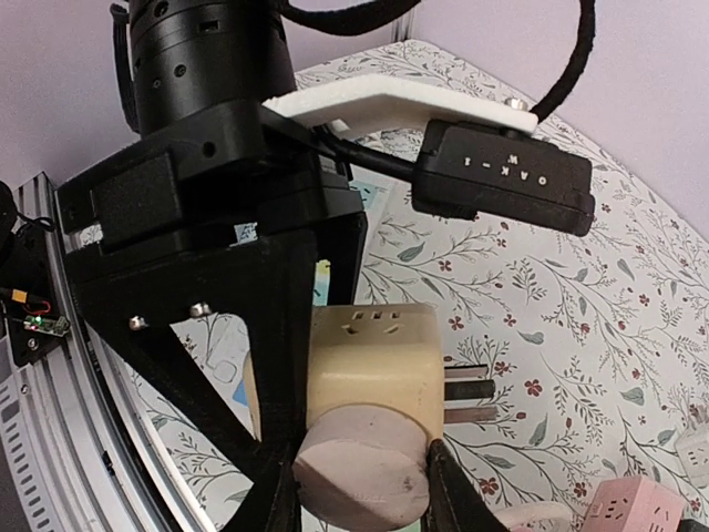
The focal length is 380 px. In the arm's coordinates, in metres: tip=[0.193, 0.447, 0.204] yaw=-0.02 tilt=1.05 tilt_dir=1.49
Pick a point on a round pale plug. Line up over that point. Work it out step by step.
Round pale plug: pixel (360, 476)
Where the gripper would land: (360, 459)
Error right in the image ≈ -0.001 m
Error up in the image ≈ -0.006 m
Image right, in the arm's axes = (cos(yaw), sin(yaw)) = (cos(-0.02), sin(-0.02)) = (1.000, -0.020)
Image up, in the arm's axes = (-sin(yaw), cos(yaw)) = (0.020, 1.000)
Move = error right × image right + error up × image up = -0.001 × (1.000, -0.020) + (-0.006) × (0.020, 1.000) = (-0.001, -0.006) m
Goal = tip + move = (0.193, 0.447) + (-0.001, -0.006) = (0.192, 0.441) m
Length of the move = √((-0.001)² + (-0.006)²) = 0.006 m
Lined up before moving (within 0.02 m)? 0.006 < 0.02, so yes
